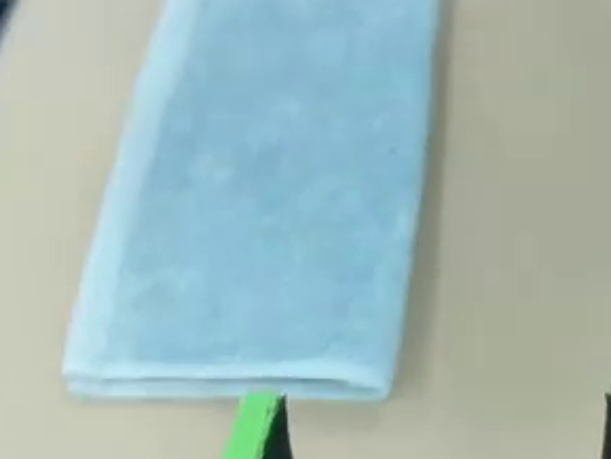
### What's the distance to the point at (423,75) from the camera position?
~16.0 inches.

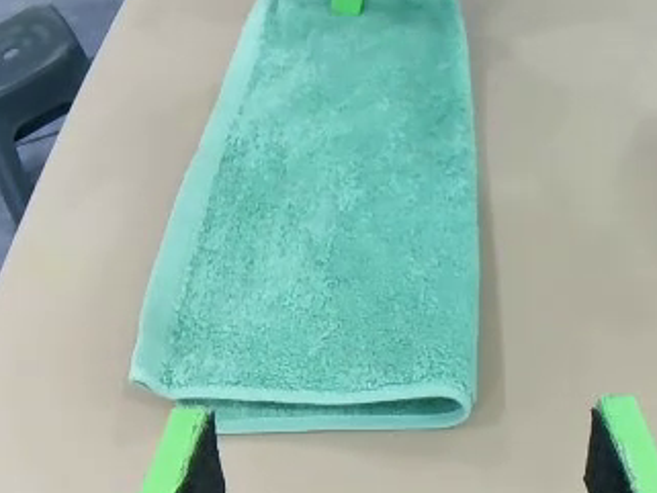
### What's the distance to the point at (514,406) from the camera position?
~14.0 inches.

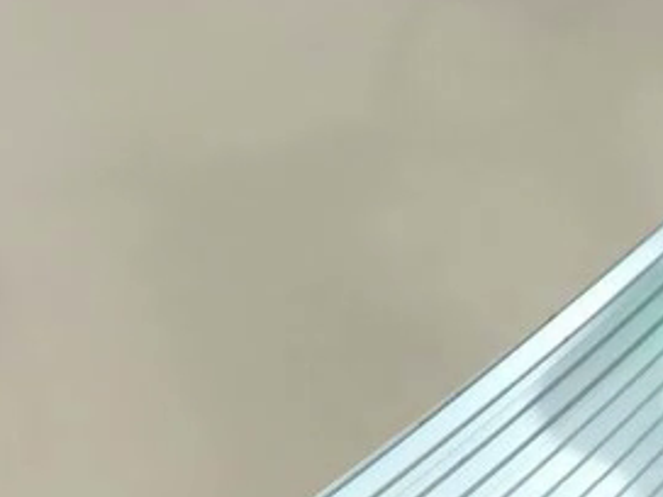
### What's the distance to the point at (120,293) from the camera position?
~29.0 inches.

